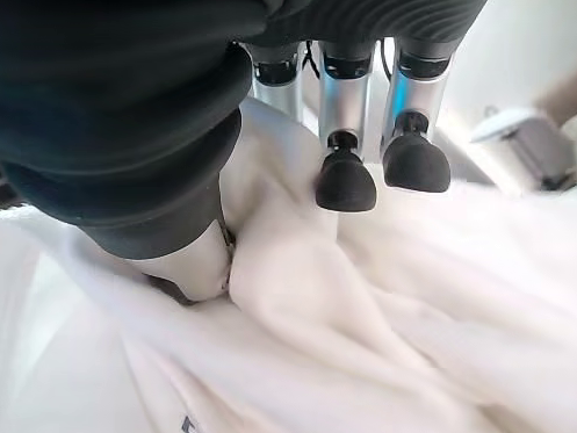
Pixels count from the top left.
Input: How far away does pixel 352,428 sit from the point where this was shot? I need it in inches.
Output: 3.6
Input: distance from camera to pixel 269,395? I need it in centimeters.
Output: 9.3
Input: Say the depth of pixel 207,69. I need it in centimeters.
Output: 5.1
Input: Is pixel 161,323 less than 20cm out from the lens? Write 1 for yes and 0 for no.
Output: 1
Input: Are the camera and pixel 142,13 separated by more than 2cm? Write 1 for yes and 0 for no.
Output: 1
